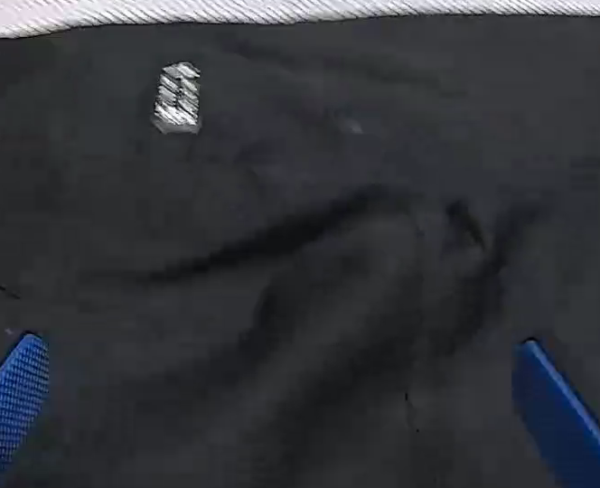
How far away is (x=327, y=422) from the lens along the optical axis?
18.0 centimetres

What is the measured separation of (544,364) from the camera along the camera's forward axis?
0.337ft

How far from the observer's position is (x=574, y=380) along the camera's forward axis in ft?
0.315

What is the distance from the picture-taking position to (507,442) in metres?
0.175

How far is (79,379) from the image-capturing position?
18.4cm

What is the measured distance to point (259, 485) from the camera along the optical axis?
0.161 meters

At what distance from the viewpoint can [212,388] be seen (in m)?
0.187
